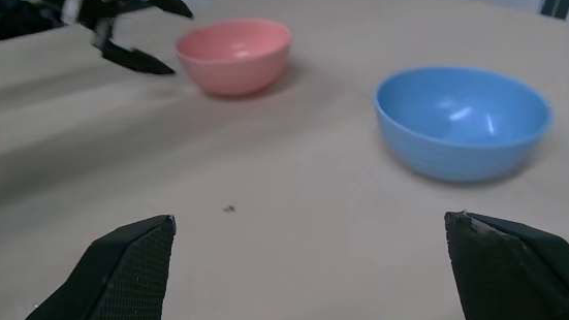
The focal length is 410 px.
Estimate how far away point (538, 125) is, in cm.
29.3
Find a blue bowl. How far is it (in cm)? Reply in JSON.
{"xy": [463, 122], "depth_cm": 35.9}
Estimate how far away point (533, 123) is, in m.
0.302
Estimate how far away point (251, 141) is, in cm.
38.2
